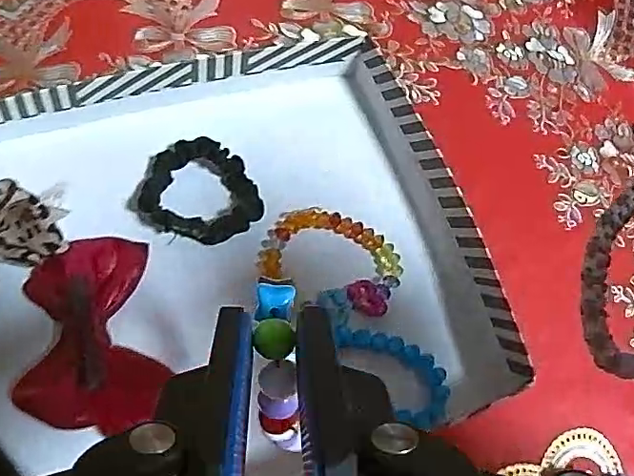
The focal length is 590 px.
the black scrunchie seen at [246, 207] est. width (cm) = 6.6
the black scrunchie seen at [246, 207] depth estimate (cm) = 31.3
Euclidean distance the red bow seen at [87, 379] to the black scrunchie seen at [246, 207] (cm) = 12.2
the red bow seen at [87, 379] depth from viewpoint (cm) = 25.1
